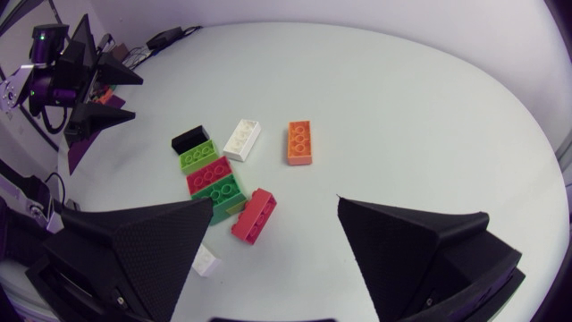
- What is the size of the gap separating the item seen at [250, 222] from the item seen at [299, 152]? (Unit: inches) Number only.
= 2.2
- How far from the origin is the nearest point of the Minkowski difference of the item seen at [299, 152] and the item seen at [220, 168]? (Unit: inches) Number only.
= 2.9
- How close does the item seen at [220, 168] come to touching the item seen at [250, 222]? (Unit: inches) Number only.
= 1.8
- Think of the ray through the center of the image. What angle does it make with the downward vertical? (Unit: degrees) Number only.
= 34
